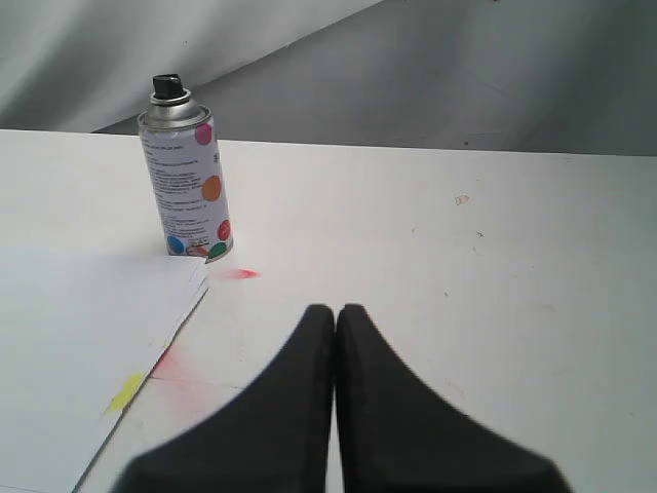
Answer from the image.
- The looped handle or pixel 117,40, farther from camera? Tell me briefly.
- I can't spot any looped handle.
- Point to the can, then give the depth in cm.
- 186,184, 42.2 cm
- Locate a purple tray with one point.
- I can't spot any purple tray.
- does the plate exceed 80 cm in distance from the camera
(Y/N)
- I can't spot any plate.
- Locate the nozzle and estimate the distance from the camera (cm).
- 166,84, 39.5 cm
